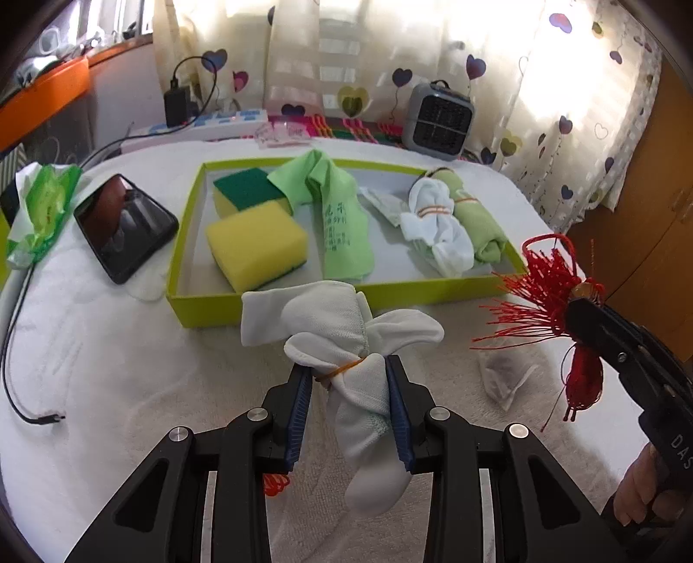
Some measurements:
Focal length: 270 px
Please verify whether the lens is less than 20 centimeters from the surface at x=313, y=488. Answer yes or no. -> yes
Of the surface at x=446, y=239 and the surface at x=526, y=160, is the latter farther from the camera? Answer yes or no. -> yes
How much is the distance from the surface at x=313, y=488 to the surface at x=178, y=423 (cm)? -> 8.2 centimeters
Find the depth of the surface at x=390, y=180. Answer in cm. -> 26.1 centimeters
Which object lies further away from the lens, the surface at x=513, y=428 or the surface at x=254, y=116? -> the surface at x=254, y=116
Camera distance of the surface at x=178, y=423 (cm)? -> 11.4 centimeters
